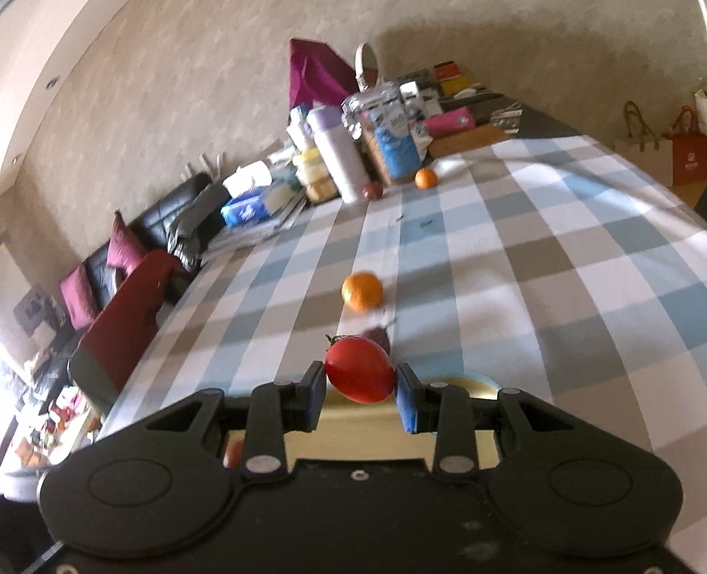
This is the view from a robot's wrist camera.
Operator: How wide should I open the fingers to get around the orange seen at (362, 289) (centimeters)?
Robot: Around 4.4 centimeters, I'd say.
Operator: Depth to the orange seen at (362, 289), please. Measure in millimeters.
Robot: I'd estimate 343 millimeters.
